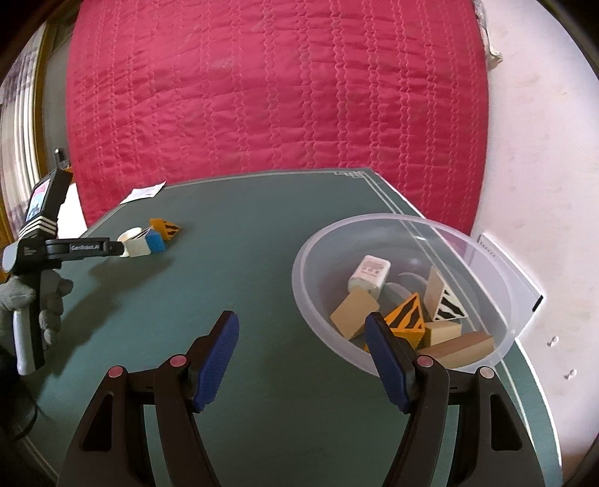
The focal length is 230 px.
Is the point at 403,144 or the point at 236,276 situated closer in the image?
the point at 236,276

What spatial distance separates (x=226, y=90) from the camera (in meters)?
0.528

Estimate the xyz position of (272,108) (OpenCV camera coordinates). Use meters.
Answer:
(-0.081, -0.424, 0.568)

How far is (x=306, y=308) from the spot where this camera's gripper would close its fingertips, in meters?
0.039

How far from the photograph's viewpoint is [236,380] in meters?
0.151

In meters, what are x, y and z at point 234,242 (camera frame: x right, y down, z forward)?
(-0.092, -0.019, 0.316)

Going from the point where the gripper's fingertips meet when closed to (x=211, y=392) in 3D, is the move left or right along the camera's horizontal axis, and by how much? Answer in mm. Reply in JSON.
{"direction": "left", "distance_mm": 35}

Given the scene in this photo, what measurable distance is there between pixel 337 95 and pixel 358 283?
1.945 feet

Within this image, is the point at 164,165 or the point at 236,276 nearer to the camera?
the point at 236,276

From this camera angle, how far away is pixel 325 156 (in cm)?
65.0

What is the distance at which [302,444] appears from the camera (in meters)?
0.110

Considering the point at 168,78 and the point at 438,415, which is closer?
the point at 438,415

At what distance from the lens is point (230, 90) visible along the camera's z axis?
1.737ft

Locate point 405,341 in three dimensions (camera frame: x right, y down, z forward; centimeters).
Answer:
(4.3, 3.5, 8.4)

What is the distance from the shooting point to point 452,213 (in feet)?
2.412

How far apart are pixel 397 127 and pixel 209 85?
0.585m

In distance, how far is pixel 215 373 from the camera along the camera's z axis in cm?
7.9

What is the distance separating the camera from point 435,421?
0.144ft

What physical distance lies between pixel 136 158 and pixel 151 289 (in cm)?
66.1

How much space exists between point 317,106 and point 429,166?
16.24 inches

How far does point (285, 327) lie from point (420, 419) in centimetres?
15.5

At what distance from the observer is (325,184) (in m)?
0.505

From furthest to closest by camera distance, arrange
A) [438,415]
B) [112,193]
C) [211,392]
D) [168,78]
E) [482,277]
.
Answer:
1. [112,193]
2. [168,78]
3. [482,277]
4. [211,392]
5. [438,415]

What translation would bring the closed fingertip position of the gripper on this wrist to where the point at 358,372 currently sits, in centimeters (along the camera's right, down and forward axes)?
(4.2, 5.0, 2.4)

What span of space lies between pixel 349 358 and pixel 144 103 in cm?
88.0

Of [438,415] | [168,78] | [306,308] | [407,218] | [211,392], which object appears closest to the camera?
[438,415]

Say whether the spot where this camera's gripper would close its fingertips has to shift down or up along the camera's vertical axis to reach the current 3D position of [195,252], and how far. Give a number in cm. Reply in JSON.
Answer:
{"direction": "up", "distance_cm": 4.0}
